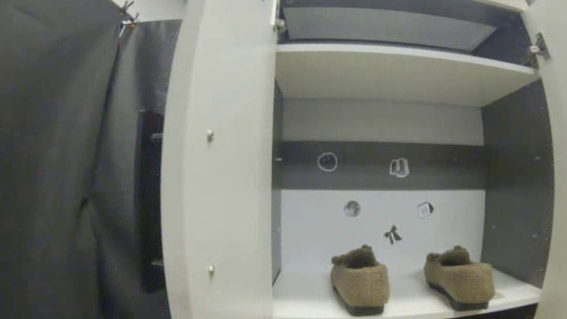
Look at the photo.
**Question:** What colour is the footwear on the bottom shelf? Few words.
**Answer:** Brown

**Question:** The open-doored shoe cabinet at 397,72 and pixel 334,249: which is further from the camera?
**Answer:** pixel 334,249

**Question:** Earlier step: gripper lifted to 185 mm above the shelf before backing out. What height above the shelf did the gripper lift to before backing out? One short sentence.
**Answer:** It lifted to 185 mm above the shelf.

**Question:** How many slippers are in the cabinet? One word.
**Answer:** Two

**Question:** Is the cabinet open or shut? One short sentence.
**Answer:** The cabinet is open.

